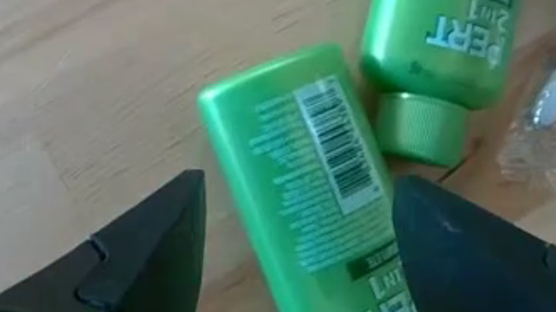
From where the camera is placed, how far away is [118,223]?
0.261 ft

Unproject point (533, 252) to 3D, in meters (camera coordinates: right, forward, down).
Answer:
(0.033, 0.074, 0.012)

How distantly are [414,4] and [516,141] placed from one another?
0.058 meters

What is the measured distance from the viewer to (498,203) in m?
0.164

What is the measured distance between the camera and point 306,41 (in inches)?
5.94

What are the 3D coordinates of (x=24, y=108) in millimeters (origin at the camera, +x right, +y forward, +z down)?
(-64, 134, -12)

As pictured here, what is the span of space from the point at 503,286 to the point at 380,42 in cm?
8.1

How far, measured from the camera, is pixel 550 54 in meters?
0.168

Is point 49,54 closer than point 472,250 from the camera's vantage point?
No

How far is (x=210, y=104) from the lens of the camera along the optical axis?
4.91 inches

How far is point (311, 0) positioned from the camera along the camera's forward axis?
0.151 m

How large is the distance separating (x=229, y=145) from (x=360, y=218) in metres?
0.035

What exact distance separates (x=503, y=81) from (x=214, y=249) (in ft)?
0.284

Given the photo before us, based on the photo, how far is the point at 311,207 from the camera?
0.126 metres

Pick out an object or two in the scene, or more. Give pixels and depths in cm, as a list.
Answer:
- green bottle [316,223]: 12.6 cm

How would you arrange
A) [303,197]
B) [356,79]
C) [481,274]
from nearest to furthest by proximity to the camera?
[481,274] < [303,197] < [356,79]

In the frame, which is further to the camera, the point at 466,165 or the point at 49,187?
the point at 466,165

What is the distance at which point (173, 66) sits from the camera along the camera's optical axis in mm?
143
